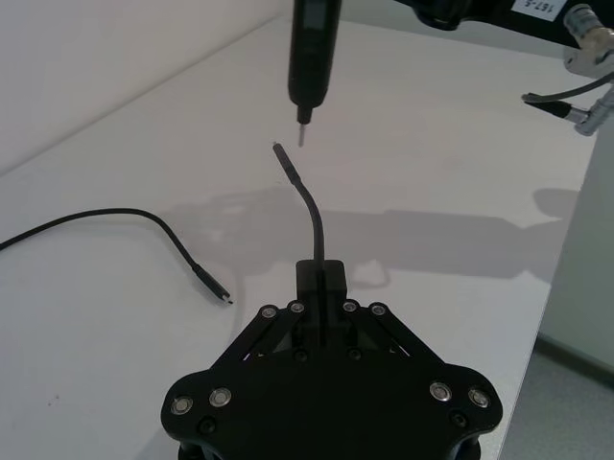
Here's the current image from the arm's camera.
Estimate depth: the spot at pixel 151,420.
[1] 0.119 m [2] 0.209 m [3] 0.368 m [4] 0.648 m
[2]
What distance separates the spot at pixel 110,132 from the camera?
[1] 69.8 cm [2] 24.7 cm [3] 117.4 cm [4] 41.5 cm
[4]
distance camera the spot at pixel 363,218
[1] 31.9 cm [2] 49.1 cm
[1]
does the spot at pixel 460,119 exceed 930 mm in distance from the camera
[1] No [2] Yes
[1]
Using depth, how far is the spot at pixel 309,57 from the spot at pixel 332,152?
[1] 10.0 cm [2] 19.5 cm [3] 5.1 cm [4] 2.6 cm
[2]
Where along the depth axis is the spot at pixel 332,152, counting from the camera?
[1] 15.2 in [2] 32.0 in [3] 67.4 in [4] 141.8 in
[1]
